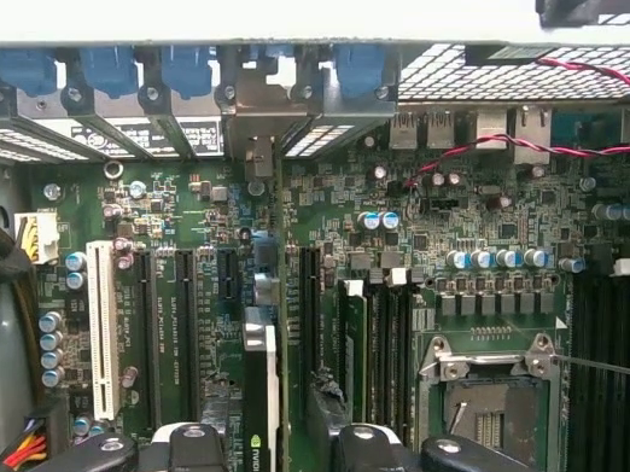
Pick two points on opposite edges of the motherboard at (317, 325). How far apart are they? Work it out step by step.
Actual span: about 27.3 cm
Endpoints: (42, 361), (574, 293)
Span in the image = sqrt((574 - 42)^2 + (361 - 293)^2) = 536 px
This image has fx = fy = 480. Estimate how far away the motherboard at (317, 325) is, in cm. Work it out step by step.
Distance from the camera = focal length * actual span / span in the image = 480 * 27.3 / 536 = 24.4 cm
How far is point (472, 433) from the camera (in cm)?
24.8
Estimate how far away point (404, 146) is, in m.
0.22
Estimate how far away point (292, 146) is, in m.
0.19
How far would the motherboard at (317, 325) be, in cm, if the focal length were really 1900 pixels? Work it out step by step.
Distance from the camera = focal length * actual span / span in the image = 1900 * 27.3 / 536 = 96.8 cm
